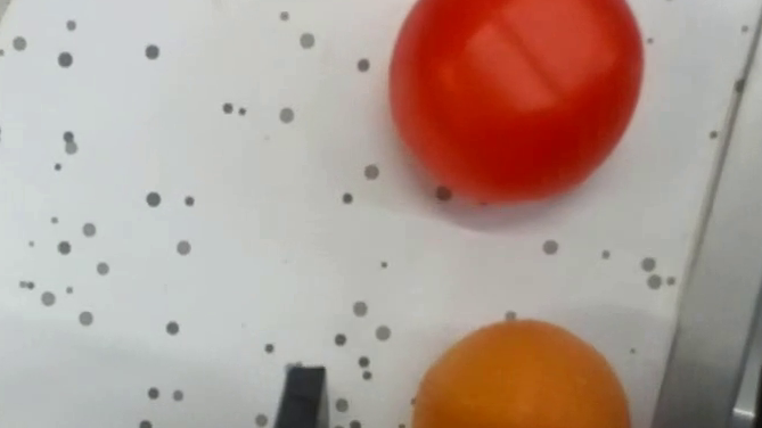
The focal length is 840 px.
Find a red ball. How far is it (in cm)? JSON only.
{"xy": [519, 44], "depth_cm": 14.4}
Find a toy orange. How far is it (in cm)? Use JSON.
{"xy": [519, 426], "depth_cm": 14.4}
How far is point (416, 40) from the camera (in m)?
0.153
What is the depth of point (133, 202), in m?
0.189
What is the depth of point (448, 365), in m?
0.153
